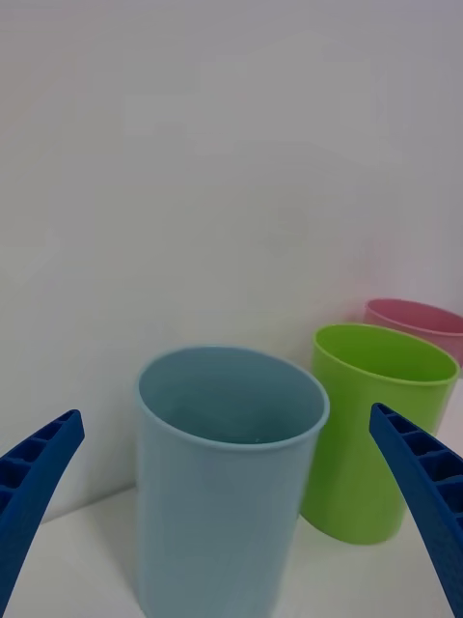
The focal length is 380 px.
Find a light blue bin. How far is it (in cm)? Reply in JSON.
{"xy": [222, 483], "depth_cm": 26.1}
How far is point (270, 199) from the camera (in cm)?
47.8
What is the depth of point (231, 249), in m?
0.466
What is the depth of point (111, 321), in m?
0.404
